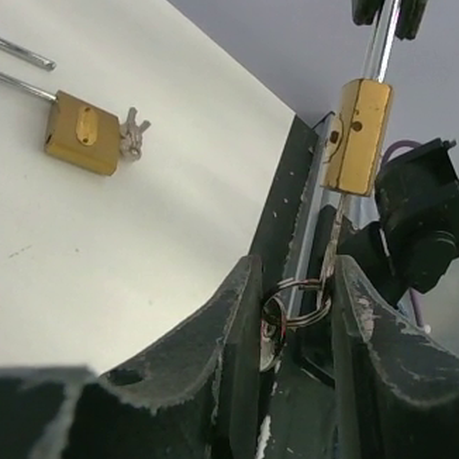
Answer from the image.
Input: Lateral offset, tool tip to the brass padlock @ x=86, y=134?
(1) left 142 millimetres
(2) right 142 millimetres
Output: (1)
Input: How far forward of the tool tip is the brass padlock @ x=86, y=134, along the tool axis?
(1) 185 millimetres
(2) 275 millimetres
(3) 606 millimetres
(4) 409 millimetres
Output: (1)
